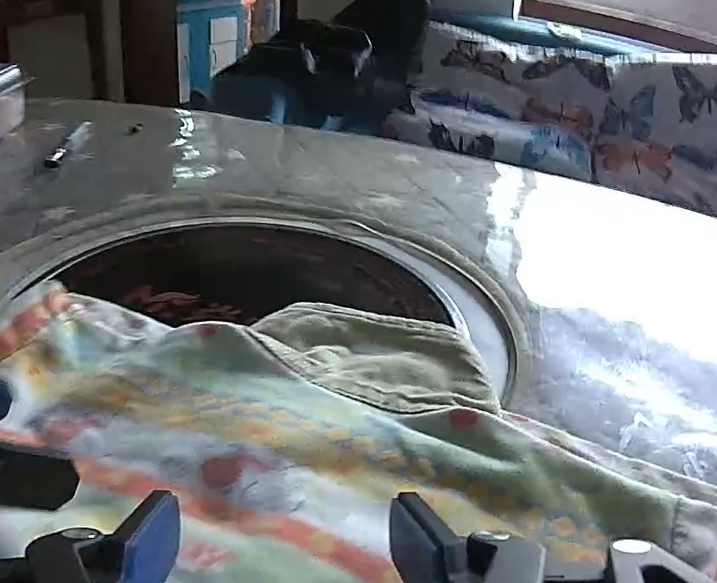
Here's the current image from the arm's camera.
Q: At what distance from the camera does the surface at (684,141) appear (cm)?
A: 162
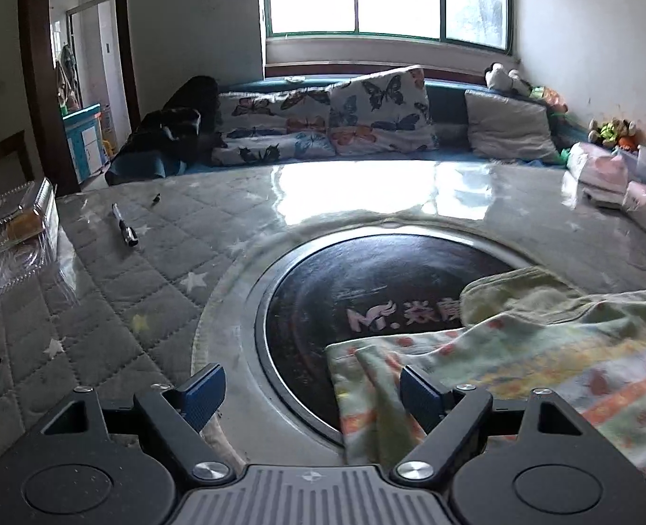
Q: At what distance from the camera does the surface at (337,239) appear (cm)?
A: 33
